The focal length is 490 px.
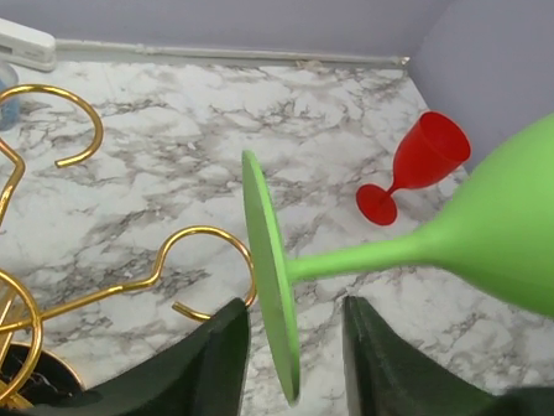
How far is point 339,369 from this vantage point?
571 millimetres

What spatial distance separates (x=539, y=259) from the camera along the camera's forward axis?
132 millimetres

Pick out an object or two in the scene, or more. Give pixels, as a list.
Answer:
- red glass (419, 160)

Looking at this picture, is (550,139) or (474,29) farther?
(474,29)

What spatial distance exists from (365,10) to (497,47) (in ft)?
0.81

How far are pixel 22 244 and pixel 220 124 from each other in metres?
0.30

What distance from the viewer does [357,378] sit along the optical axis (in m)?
0.10

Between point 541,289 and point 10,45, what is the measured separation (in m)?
0.64

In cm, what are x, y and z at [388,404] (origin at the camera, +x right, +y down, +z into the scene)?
(1.6, 2.8, 6.7)

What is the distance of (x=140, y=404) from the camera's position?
0.07m

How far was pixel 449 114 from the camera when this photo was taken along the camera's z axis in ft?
3.15

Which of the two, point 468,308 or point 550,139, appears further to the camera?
point 468,308

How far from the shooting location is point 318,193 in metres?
0.71

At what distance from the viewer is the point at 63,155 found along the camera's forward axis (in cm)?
58.0

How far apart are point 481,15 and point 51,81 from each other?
717 mm

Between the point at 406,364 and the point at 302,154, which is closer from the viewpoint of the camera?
the point at 406,364

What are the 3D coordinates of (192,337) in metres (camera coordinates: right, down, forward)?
(-0.018, 0.028, 0.106)

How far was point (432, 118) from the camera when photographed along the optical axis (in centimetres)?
63.7
